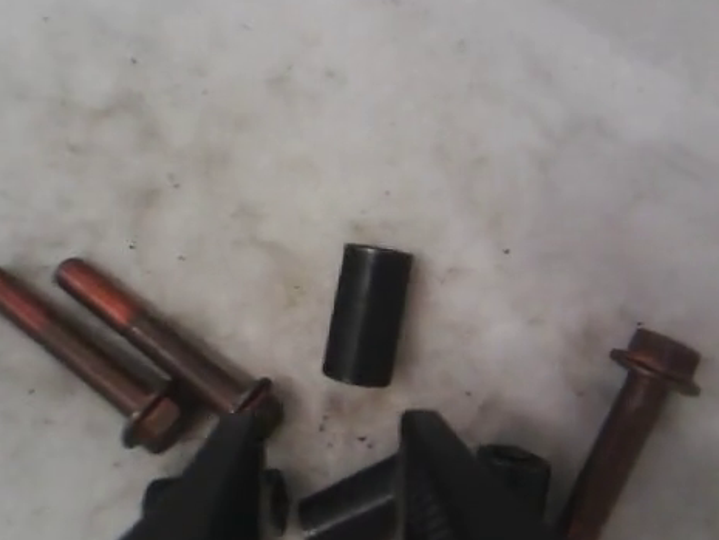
Taking depth into account, what's the distance between the loose bolt at (625, 430) and the surface at (240, 328)? A rough figure will do.
10 centimetres
I'd like the distance from the camera to the black sleeve at (354, 512). A rough figure will do.
18 centimetres
Please tell me the depth of the loose bolt at (625, 430) as seen from the camera. A rough figure will do.
18 centimetres
Could you estimate how far the surface at (240, 328) is from the camera? A rough figure will do.
20 centimetres
how far away is the surface at (246, 14) from the camera in this shot
A rough figure will do.
21 centimetres
Along the viewing direction, how far away is the surface at (276, 113)? A rough figure will do.
21 centimetres
the depth at the surface at (306, 321)? A rough figure will do.
20 centimetres
